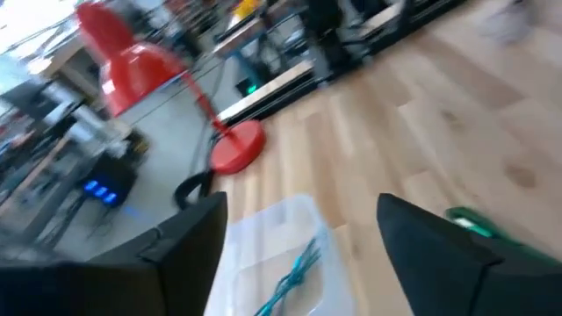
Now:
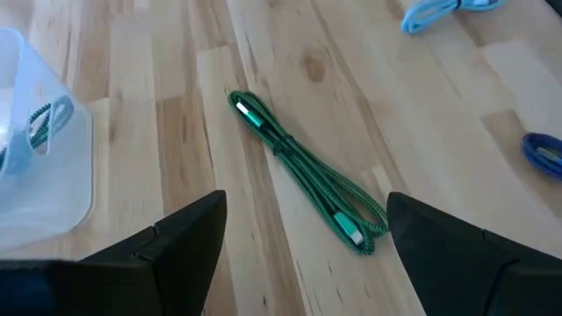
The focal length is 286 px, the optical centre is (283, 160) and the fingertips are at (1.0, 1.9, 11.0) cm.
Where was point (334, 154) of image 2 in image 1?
out of view
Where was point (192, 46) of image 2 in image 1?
[399, 177]
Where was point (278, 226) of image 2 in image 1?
out of view
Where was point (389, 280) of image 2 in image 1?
out of view
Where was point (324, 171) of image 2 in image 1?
out of view
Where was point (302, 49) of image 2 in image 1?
[502, 162]
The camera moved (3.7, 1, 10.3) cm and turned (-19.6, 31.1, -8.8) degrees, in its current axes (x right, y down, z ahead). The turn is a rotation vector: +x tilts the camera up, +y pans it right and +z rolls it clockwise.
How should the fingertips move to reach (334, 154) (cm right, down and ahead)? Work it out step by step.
In image 1: out of view, so can't triangulate
Depth by eye ≈ 23.4 cm
Right of the camera = (x - centre x) * depth / focal length = (334 - 283) * 23.4 / 286 = 4.2 cm
Down from the camera = (y - centre y) * depth / focal length = (154 - 160) * 23.4 / 286 = -0.5 cm
From the fingertips = (right, down, depth) - fingertips = (4.2, -0.5, 23.4) - (1.0, 1.9, 11.0) = (3.2, -2.4, 12.4) cm
If I closed now, would that point be between the fingertips? no
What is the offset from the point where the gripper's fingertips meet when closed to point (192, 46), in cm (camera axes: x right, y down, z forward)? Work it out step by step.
In image 1: (399, 177)
Lens distortion: small
Without the rotation = (399, 177) rotated by (19.6, -31.1, 8.8) degrees = (242, 82)
Shift in x = 242 - 192 = 50 px
Pixels from centre = 242 - 283 = -41 px
Depth = (focal length * move right - pixels from centre * move ahead) / shift = (286 * 3.7 - (-41) * 10.3) / 50 = (1058.2 - (-422.3)) / 50 = 1480.5 / 50 = 29.6 cm
Right of the camera = (x - centre x) * depth / focal length = (192 - 283) * 29.6 / 286 = -9.4 cm
Down from the camera = (y - centre y) * depth / focal length = (46 - 160) * 29.6 / 286 = -11.8 cm
From the fingertips = (right, down, depth) - fingertips = (-9.4, -11.8, 29.6) - (1.0, 1.9, 11.0) = (-10.4, -13.7, 18.6) cm
If I closed now, would that point be between the fingertips? no
